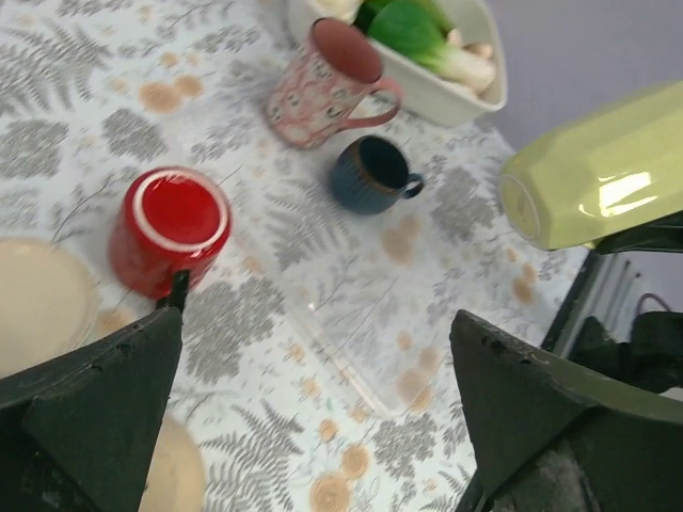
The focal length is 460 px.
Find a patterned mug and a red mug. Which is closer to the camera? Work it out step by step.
Patterned mug: at (334, 74), depth ≈ 44.7 cm
Red mug: at (174, 219), depth ≈ 34.1 cm
Compare the depths: 34.1 < 44.7
Answer: red mug
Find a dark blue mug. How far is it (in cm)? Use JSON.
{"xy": [371, 180], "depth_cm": 48.9}
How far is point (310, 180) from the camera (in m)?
0.54
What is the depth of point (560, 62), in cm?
73.9
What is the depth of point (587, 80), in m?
0.73
